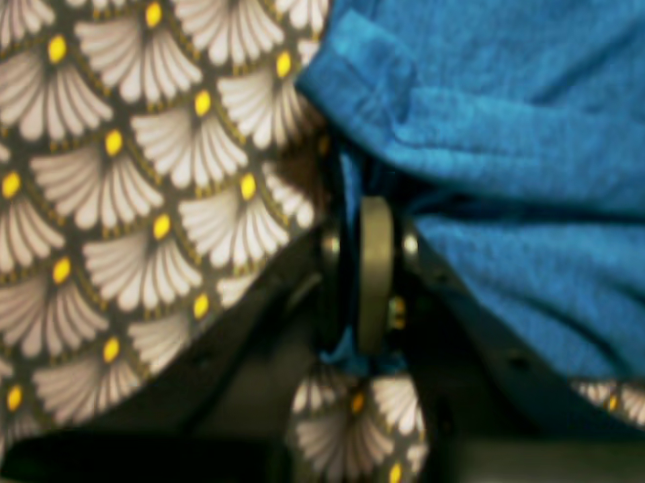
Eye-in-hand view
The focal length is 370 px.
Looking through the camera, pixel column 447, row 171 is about 10.7 cm away.
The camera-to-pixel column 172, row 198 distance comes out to 11.1 cm.
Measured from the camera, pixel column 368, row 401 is 11.8 cm away.
